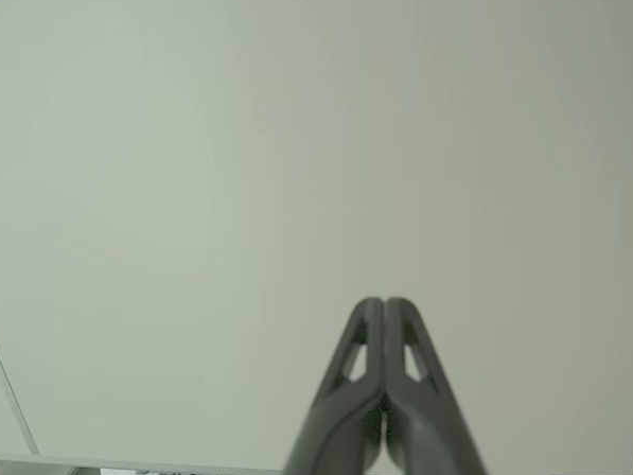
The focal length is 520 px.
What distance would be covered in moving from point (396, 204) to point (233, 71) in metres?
0.271

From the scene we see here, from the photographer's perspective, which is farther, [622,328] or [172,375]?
[172,375]

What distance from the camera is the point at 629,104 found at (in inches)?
24.71

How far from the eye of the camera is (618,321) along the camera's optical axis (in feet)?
2.467

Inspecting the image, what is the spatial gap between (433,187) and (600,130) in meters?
0.231

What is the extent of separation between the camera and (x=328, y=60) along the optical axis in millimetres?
673

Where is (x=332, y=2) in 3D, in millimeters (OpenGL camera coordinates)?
(21, 279, -646)

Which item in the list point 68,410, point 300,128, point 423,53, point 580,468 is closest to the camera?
point 423,53

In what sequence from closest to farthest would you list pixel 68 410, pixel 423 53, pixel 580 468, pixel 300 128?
pixel 423 53 → pixel 300 128 → pixel 580 468 → pixel 68 410

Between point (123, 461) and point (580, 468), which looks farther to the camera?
point (123, 461)

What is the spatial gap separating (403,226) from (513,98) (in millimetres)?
226

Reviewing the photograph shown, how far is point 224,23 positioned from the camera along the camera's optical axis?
2.222ft

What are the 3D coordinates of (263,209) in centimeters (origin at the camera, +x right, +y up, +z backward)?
(-7.4, 3.9, -77.0)

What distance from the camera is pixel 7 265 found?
0.879 metres

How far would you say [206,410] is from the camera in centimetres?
95.1

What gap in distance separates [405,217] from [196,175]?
298mm

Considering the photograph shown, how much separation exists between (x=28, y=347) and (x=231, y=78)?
0.605 meters

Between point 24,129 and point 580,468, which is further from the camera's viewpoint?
point 580,468

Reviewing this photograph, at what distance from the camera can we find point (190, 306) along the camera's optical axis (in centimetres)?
86.0

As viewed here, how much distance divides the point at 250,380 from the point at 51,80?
532mm

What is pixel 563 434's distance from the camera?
85.9 cm

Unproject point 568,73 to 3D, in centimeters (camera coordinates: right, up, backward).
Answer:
(31.4, 20.6, -62.9)

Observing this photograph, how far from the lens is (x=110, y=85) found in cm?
73.1
